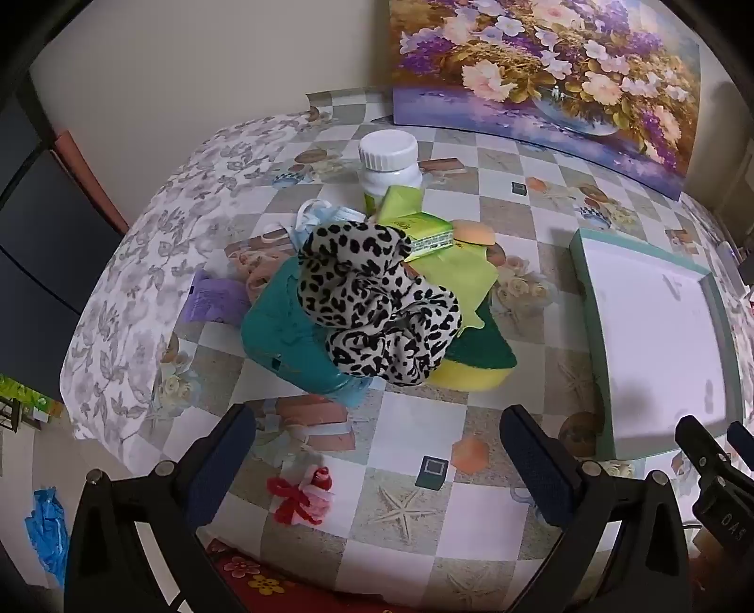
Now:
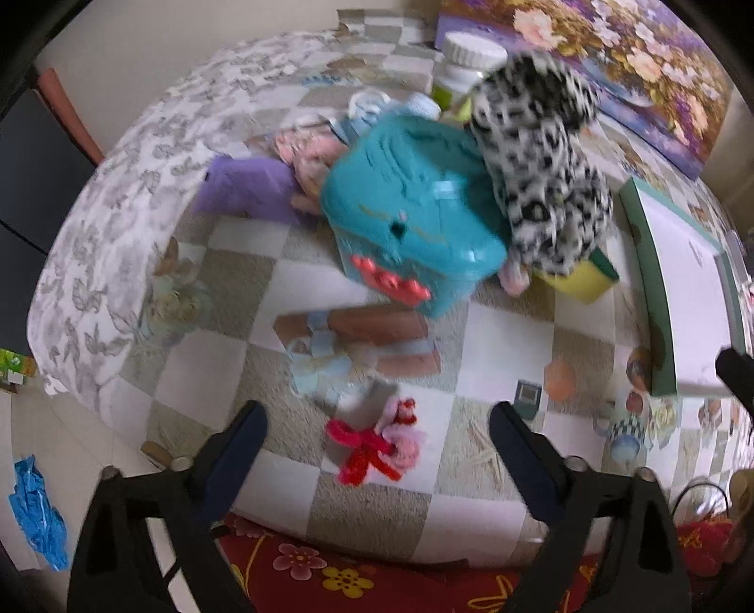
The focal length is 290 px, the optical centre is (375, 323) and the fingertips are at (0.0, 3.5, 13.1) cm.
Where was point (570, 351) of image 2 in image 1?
[484, 429]
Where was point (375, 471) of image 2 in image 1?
[298, 516]
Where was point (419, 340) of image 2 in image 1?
[339, 424]
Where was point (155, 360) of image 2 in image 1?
[164, 425]
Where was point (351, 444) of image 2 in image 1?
[283, 496]
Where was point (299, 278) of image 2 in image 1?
[258, 374]
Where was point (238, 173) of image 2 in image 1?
[210, 292]
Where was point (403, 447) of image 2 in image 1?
[312, 501]
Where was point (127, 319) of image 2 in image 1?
[143, 392]
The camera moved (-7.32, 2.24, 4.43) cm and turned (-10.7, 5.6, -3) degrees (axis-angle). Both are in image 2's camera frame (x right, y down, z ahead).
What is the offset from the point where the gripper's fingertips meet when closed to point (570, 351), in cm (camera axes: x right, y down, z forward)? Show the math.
In image 1: (484, 429)
Lens distortion: too large to triangulate
Depth by eye ≈ 15.7 cm
Right of the camera ≈ 12.7 cm
Down from the camera ≈ 1.8 cm
From the fingertips = (right, down, depth) − fingertips = (12.7, 1.8, 15.7) − (0.0, 3.5, 13.1) = (12.7, -1.7, 2.6) cm
Between the fingers? no
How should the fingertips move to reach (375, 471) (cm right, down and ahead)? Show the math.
In image 1: (298, 516)
Lens distortion: too large to triangulate
Depth by eye ≈ 14.1 cm
Right of the camera ≈ 0.0 cm
Down from the camera ≈ 7.9 cm
From the fingertips = (right, down, depth) − fingertips = (0.0, 7.9, 14.1) − (0.0, 3.5, 13.1) = (0.0, 4.4, 1.0) cm
Between the fingers? no
